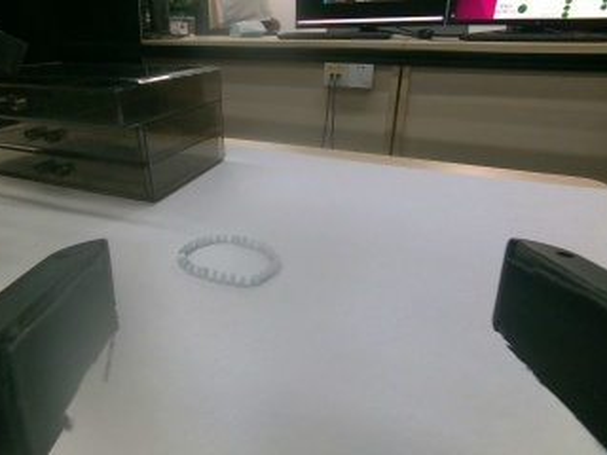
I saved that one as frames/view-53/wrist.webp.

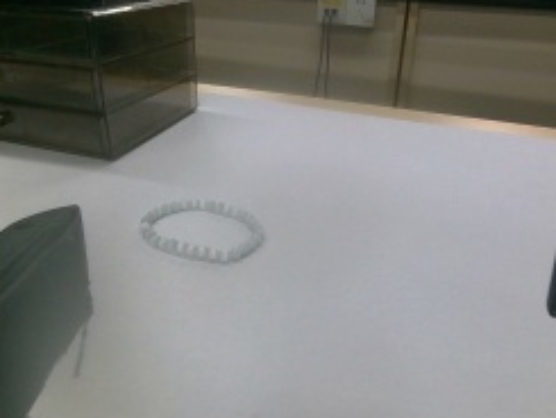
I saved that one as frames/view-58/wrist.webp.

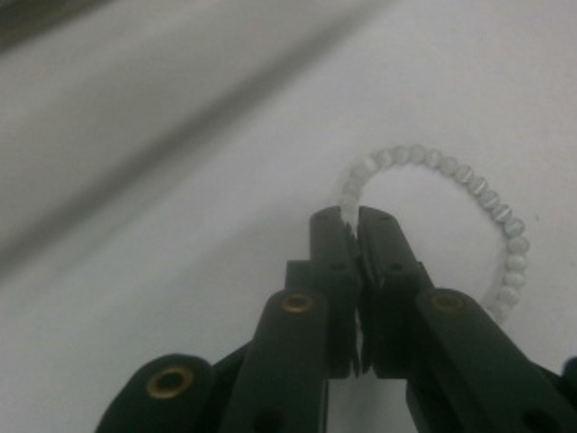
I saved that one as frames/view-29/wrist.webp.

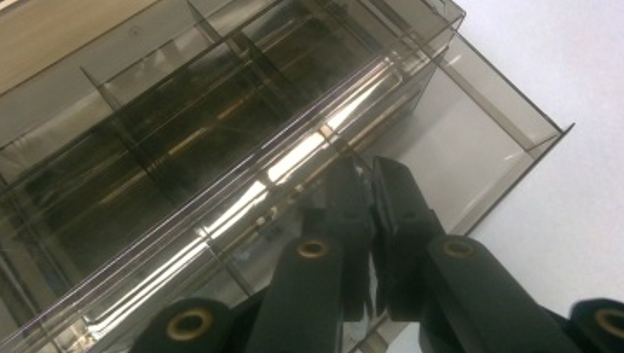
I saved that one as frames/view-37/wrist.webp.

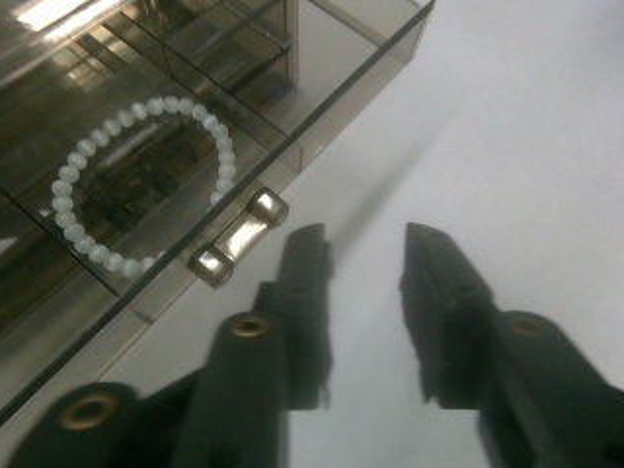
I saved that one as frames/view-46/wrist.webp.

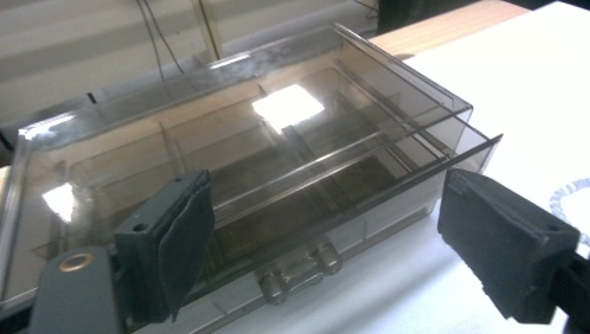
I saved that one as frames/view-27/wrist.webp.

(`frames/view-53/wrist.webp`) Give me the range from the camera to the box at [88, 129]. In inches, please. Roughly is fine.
14 inches
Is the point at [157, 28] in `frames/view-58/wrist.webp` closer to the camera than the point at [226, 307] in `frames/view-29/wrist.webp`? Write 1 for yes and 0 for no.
0
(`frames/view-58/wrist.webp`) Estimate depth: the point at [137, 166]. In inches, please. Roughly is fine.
14 inches
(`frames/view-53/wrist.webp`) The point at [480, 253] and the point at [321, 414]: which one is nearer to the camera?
the point at [321, 414]
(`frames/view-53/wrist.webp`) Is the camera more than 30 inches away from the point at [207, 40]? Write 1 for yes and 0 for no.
1
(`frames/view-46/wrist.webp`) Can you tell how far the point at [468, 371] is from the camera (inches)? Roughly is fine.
3 inches
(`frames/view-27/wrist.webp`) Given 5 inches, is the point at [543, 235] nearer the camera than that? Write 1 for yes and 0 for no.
1
